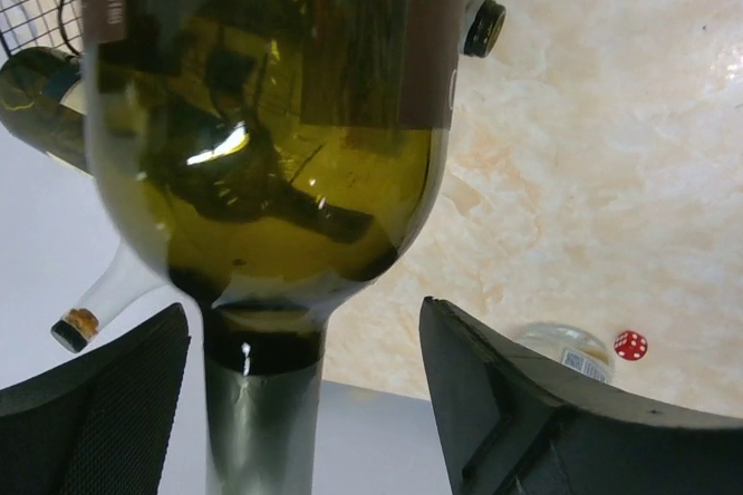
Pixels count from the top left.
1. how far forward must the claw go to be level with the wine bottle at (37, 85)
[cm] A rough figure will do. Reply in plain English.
Estimated 21 cm.
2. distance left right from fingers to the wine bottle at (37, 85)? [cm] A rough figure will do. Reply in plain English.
18 cm to the left to line up with the wine bottle at (37, 85).
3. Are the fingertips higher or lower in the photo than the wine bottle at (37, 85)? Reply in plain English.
In the photo, the fingertips appear lower than the wine bottle at (37, 85).
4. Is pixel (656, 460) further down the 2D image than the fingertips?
Yes.
